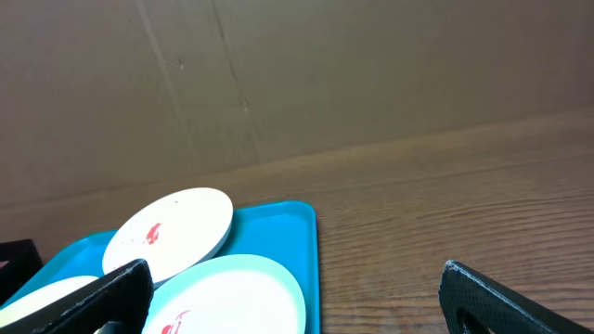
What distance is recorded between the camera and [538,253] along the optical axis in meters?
0.29

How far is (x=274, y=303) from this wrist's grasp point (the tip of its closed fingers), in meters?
0.23

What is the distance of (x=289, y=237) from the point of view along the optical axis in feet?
1.30

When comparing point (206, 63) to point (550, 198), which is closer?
point (550, 198)

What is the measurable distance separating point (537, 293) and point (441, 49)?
411 millimetres

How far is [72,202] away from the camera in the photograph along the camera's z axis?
0.69 m

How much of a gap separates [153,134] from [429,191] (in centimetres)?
54.7

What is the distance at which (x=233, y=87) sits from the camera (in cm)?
58.3

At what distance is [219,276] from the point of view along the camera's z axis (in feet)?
1.14

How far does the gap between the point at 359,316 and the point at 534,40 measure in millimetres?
537

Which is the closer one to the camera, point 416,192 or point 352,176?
point 416,192

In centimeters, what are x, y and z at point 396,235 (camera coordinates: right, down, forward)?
(12.2, 8.3, 35.8)

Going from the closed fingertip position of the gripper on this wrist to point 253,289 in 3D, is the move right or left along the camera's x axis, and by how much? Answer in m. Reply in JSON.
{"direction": "left", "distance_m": 0.044}

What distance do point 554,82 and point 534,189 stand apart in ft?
0.93

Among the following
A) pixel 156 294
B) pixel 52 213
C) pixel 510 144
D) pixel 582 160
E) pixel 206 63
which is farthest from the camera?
pixel 52 213

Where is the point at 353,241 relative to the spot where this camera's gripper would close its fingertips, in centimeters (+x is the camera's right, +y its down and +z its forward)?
(7.2, 5.7, 27.1)

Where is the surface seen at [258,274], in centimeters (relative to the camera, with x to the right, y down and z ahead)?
(-4.0, 12.1, 33.6)

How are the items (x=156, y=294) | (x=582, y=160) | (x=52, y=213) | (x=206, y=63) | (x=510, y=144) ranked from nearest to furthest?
1. (x=156, y=294)
2. (x=582, y=160)
3. (x=510, y=144)
4. (x=206, y=63)
5. (x=52, y=213)

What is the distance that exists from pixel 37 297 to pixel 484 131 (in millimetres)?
721

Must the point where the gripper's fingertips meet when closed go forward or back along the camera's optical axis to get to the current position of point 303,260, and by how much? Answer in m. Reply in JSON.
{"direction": "forward", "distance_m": 0.258}

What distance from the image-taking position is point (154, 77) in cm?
58.7

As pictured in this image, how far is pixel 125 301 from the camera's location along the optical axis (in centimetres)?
8.1

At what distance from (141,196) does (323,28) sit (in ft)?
1.61

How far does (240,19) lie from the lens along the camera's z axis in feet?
1.73

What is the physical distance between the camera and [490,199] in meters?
0.38

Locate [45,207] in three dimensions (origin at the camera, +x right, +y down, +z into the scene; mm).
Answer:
(-586, 97, 701)

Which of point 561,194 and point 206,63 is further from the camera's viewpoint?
point 206,63
